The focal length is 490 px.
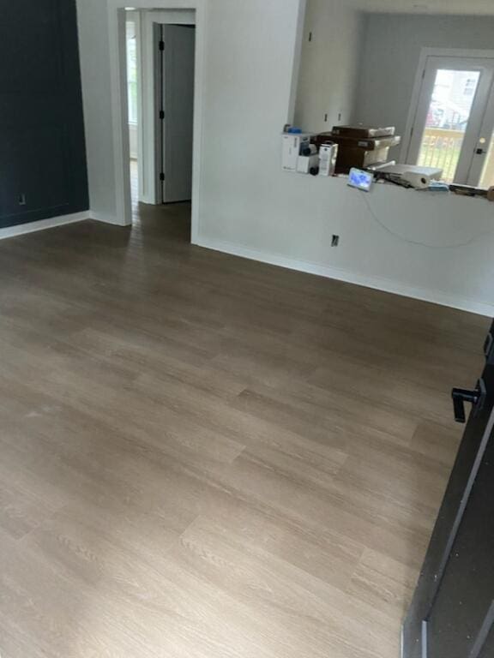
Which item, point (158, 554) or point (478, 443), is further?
point (158, 554)

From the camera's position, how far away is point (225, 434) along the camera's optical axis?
2297 mm

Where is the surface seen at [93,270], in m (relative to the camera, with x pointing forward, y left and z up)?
(4.14, 1.30, 0.50)

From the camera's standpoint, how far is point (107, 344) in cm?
300

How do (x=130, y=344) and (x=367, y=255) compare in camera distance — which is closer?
(x=130, y=344)

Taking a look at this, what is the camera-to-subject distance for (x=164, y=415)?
239cm

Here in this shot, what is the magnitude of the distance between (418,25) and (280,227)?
3.81 m

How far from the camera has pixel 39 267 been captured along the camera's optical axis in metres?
4.10

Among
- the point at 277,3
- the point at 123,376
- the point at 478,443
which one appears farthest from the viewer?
the point at 277,3

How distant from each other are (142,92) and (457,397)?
589cm

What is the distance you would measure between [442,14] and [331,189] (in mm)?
3518

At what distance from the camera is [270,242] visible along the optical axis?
15.0ft

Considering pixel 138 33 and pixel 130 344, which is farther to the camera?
pixel 138 33

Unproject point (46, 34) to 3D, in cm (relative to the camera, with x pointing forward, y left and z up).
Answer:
(450, 184, 271)

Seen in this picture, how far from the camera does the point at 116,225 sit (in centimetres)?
536

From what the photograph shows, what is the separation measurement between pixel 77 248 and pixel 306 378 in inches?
112

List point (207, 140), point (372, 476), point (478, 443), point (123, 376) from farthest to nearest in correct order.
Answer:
point (207, 140) → point (123, 376) → point (372, 476) → point (478, 443)

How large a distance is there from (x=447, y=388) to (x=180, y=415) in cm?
155

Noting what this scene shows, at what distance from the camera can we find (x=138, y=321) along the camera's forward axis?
3.32 metres

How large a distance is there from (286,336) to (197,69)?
2629 millimetres

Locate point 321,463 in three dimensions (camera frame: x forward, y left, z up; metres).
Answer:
(2.17, -0.33, -0.60)

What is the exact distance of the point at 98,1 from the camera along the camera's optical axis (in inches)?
178

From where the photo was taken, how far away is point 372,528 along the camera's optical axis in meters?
1.87
